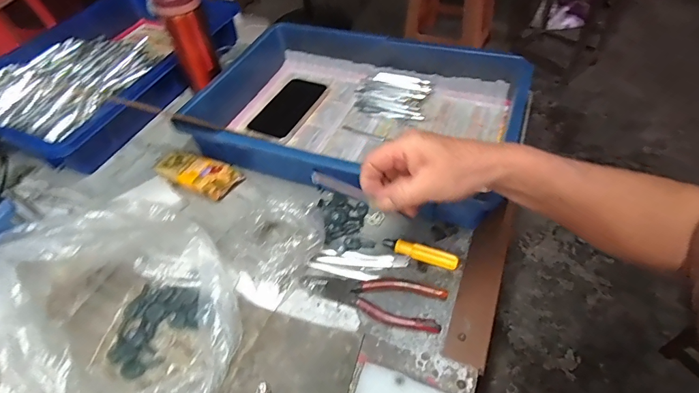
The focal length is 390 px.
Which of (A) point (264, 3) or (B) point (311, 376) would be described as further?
(A) point (264, 3)

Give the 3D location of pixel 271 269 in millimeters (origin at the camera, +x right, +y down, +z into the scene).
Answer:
(-83, 78, 428)

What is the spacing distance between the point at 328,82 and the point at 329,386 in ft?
1.54

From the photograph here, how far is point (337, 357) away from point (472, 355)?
126mm

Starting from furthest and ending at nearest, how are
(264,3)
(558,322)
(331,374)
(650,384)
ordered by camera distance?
(264,3) > (558,322) > (650,384) > (331,374)

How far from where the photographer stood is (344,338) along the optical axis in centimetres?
39.2

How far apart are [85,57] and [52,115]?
0.453 ft

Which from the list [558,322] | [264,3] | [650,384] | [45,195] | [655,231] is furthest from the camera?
[264,3]

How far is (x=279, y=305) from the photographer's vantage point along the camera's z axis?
1.398 feet

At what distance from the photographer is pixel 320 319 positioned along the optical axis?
41.0cm

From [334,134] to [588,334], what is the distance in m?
0.81

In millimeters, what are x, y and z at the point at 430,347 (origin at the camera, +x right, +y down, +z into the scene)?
(78, 143, 380)

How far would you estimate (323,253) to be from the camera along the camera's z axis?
17.86 inches

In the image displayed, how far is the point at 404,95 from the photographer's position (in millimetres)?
604

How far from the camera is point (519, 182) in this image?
313 mm

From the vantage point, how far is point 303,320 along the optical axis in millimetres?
405

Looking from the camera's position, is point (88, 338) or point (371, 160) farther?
point (88, 338)

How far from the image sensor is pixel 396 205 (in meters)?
0.31

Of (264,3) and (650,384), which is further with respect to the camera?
(264,3)

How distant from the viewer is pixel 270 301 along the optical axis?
1.405 feet

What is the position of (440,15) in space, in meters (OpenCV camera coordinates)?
(0.430, -0.859, 1.813)

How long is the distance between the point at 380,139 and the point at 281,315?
0.28 meters

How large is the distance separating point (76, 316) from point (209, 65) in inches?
14.97
